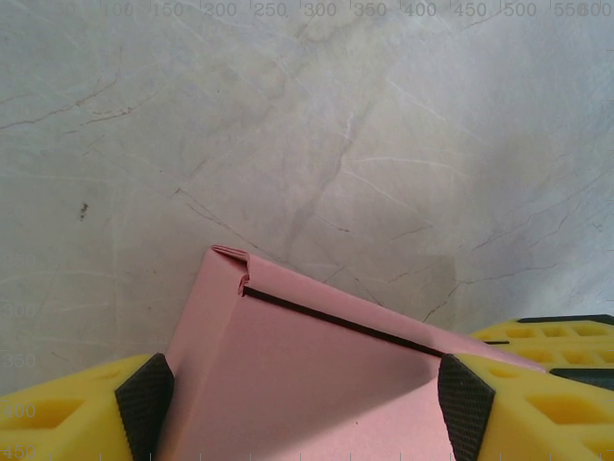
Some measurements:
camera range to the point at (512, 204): 191 mm.
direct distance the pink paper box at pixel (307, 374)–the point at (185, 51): 87 mm.
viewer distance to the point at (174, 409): 85 mm.
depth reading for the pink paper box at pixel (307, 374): 82 mm.
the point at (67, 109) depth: 88 mm.
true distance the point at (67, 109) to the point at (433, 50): 129 mm.
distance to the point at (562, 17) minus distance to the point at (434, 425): 91 mm.
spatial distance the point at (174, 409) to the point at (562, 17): 244 mm.
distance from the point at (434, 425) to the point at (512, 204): 135 mm.
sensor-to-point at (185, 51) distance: 99 mm.
